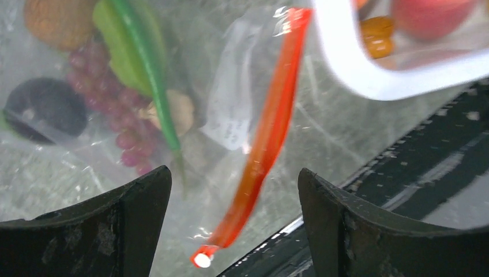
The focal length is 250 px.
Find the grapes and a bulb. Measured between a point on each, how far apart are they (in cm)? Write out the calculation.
Grapes: pixel (115, 121), depth ≈ 28.7 cm
Bulb: pixel (184, 112), depth ≈ 28.9 cm
Difference in the image plane ≈ 8.0 cm
Depth difference = 28.9 - 28.7 = 0.2 cm
Distance = sqrt(difference in the image plane^2 + depth difference^2) = sqrt(8.0^2 + 0.2^2) = 8.0 cm
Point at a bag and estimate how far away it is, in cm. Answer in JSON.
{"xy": [230, 110], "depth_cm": 29.2}
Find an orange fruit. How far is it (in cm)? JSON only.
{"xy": [54, 19], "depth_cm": 25.7}
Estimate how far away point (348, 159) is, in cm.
31.4
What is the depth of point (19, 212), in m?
0.307
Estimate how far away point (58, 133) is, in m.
0.287
